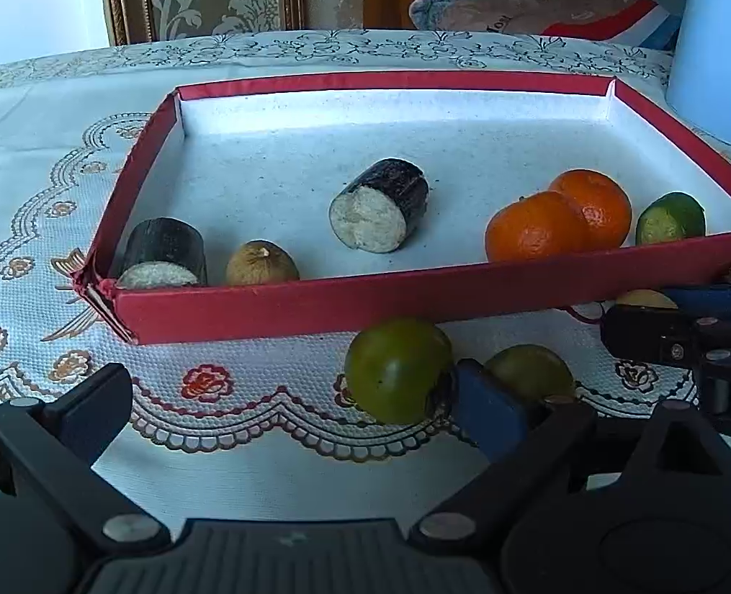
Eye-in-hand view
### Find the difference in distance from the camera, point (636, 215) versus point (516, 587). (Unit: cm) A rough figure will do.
21 cm

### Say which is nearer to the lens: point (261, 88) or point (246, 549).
point (246, 549)

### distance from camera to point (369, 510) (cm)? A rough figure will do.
15 cm

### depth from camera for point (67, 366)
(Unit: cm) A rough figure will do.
17 cm

